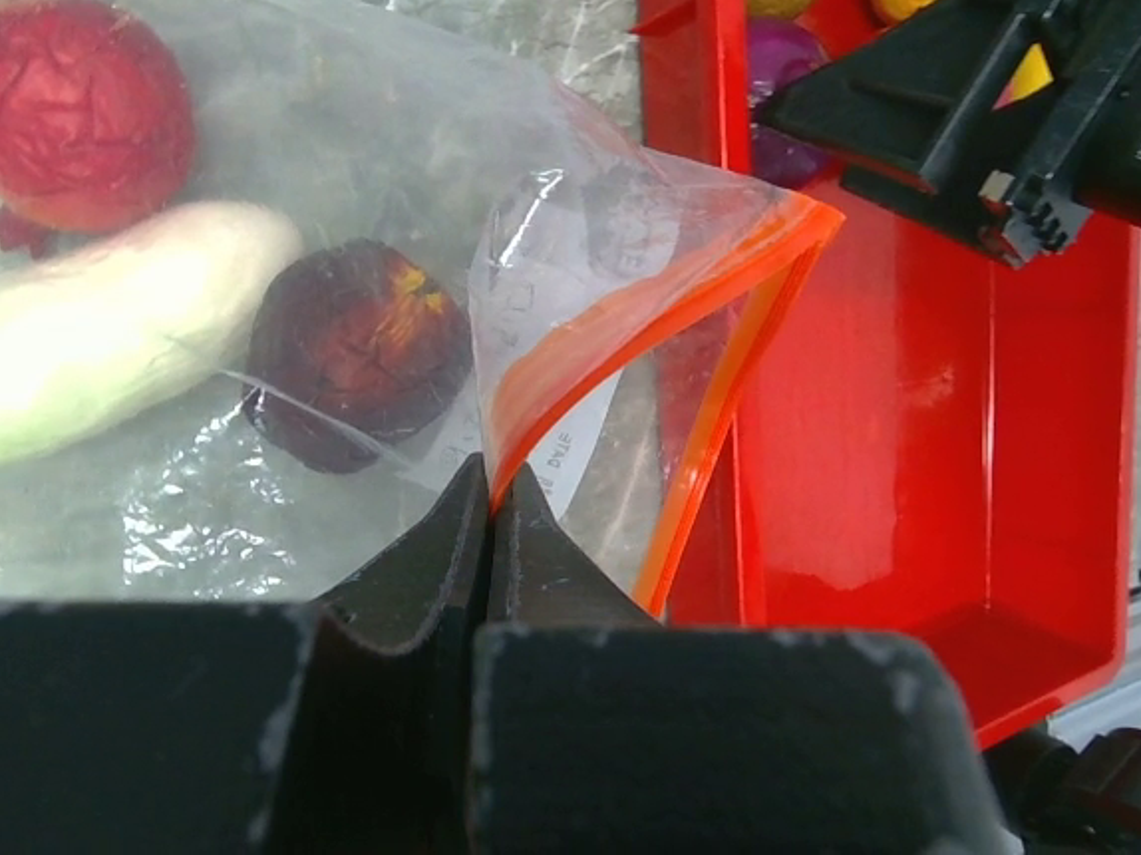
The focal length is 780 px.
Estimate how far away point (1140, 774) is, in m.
0.402
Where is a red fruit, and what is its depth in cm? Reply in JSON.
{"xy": [66, 108], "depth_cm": 23.3}
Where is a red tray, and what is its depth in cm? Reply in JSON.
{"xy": [923, 476], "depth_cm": 46.2}
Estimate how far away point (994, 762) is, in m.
0.455
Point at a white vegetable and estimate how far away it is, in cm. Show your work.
Pixel: (66, 346)
Edges: (64, 257), (126, 416)
Span in pixels = √((126 - 64)² + (416 - 257)²) = 171 px
True span ≈ 5.4 cm
Distance = focal length × true span / span in pixels = 780 × 5.4 / 171 = 24.6 cm
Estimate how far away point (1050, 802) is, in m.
0.421
